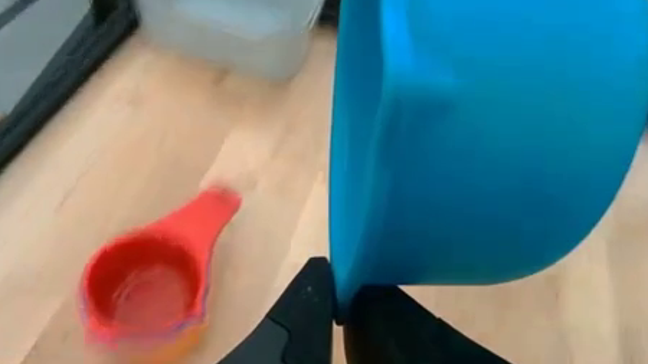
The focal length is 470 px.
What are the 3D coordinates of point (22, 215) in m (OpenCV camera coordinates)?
(-0.245, 0.027, 0.361)

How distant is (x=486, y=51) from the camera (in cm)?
6.9

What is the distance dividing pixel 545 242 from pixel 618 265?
0.425 meters

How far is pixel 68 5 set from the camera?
6.178ft

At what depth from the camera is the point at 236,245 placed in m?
0.379

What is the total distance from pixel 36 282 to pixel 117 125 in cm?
16.9

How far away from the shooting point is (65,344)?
0.305 metres

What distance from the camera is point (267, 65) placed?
0.496m

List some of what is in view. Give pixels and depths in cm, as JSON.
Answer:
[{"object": "red cup", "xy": [150, 291], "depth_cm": 32.5}]

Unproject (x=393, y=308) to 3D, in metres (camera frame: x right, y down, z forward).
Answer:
(0.012, 0.021, 0.078)

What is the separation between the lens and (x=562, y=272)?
16.55 inches

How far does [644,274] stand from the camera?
0.435m

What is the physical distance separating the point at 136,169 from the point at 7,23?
1821 mm

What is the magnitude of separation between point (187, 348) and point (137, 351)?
0.041 m

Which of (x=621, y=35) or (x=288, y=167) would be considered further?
(x=288, y=167)

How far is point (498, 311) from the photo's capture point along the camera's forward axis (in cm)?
38.4

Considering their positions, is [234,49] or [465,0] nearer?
[465,0]

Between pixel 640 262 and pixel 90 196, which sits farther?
pixel 640 262
